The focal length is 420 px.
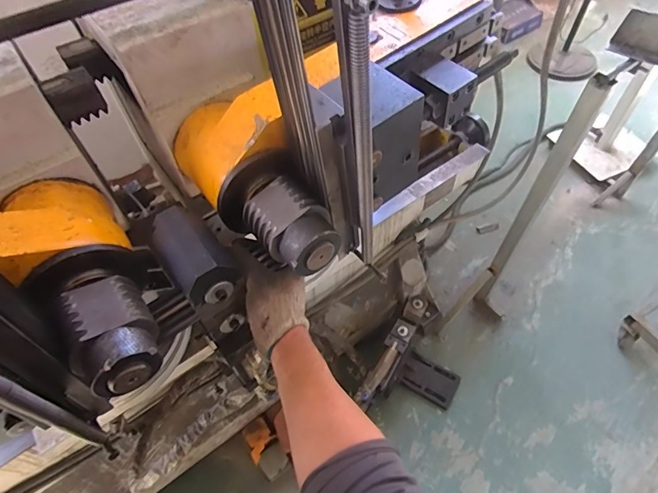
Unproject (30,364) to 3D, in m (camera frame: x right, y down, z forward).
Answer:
(-0.261, 0.104, 0.367)

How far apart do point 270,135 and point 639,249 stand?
1.956m

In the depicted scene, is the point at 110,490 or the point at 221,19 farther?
the point at 110,490

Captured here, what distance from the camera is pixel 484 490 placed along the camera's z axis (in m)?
1.327

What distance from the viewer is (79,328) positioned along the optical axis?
404 mm

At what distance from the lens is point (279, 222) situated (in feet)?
1.579

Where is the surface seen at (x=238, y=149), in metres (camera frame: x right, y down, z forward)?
(-0.107, -0.115, 0.496)

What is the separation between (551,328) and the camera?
1.620 meters

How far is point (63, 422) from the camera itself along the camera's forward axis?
397mm

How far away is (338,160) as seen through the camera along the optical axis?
1.504 feet

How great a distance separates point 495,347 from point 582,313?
40.6 cm

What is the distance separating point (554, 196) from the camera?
6.654 feet

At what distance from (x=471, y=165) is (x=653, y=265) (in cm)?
106.7

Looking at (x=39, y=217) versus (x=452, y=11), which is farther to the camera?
(x=452, y=11)

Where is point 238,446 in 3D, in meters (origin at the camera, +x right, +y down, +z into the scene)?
(-0.298, 0.661, 1.388)

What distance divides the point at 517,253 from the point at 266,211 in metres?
1.581

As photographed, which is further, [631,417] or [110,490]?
[631,417]

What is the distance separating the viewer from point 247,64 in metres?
0.585

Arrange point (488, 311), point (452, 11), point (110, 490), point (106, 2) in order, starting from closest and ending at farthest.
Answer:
1. point (106, 2)
2. point (452, 11)
3. point (110, 490)
4. point (488, 311)

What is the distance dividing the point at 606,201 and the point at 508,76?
97.1cm

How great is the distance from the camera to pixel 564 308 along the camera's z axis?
168.2cm

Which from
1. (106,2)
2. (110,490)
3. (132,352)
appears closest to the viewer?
(132,352)

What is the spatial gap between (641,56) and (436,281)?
1.049 meters
